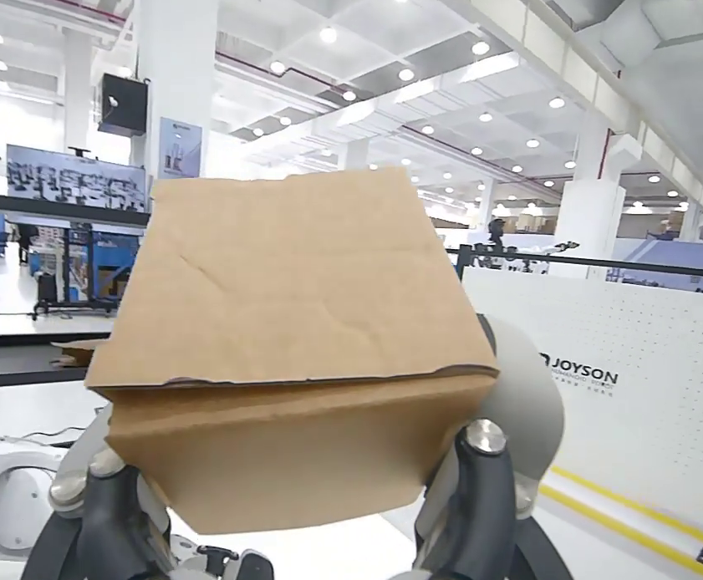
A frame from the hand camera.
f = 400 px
- Which object has the greater depth, the spot at pixel (229, 135) or the spot at pixel (172, 53)?
1. the spot at pixel (172, 53)
2. the spot at pixel (229, 135)
- 2.
- I need the depth offset of the spot at pixel (513, 176) relative to the spot at pixel (293, 43), please.
1. 0.6 metres
2. 1.6 metres
3. 2.7 metres
4. 1.0 metres
- 3.
- How far does the spot at pixel (394, 563) lie from the point of view of this shot?
1. 0.6 metres
2. 1.1 metres
3. 0.3 metres
4. 0.1 metres
- 1.
